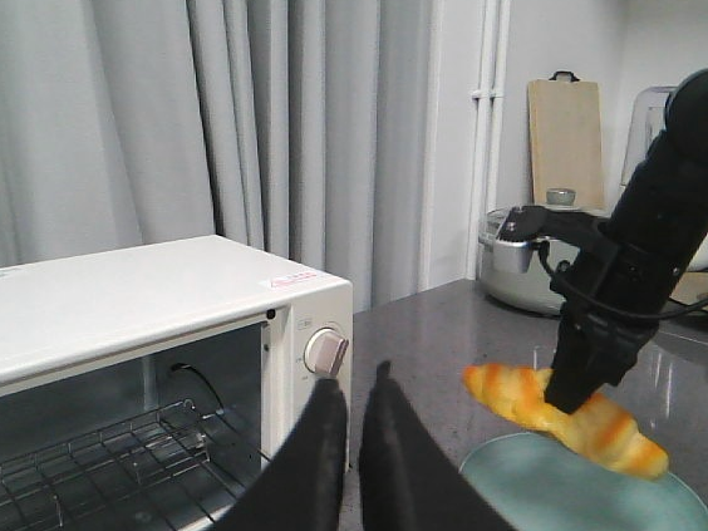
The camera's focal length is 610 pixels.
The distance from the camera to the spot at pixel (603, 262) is 15.7 in.
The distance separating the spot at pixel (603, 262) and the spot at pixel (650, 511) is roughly 9.9 in.
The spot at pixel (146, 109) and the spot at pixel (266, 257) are 12.5 in apart.
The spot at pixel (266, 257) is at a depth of 21.6 in.
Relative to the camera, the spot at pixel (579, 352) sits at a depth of 16.7 in.
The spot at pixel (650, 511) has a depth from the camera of 20.4 in.
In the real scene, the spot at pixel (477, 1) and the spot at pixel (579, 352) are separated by 33.1 in, point to point.
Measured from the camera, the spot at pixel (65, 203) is 26.6 in away.
